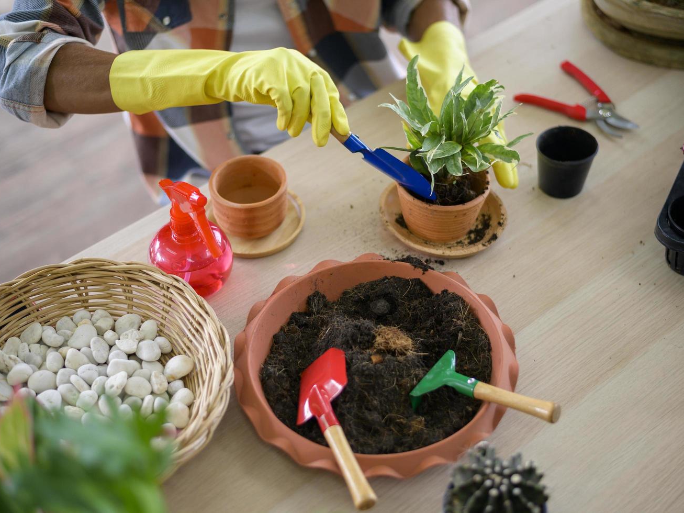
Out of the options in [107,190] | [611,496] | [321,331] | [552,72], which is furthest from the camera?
[107,190]

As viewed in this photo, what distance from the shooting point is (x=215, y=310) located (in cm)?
98

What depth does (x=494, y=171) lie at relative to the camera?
42.4 inches

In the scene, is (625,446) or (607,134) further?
(607,134)

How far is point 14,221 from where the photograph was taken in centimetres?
205

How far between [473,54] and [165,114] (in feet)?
2.25

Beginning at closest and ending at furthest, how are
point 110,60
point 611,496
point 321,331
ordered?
point 611,496, point 321,331, point 110,60

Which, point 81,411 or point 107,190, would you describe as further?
point 107,190

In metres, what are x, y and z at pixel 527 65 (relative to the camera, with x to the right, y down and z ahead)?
(0.40, -0.41, 1.35)

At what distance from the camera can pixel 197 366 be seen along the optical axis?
2.70ft

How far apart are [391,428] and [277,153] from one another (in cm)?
61

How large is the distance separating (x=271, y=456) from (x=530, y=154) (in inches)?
28.8

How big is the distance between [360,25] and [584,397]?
0.94m

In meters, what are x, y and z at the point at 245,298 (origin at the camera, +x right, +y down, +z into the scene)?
(-0.15, 0.07, 0.99)

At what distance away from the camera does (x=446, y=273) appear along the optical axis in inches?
37.7

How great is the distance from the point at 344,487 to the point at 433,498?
0.11 metres

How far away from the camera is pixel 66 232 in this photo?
201 centimetres

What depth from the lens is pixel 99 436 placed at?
0.48 metres

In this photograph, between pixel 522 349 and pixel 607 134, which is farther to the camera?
pixel 607 134

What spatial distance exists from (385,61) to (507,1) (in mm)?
1406

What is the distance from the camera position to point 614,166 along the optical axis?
45.5 inches

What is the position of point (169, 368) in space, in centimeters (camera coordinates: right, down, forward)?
(-22, 14, 82)

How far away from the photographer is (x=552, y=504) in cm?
75
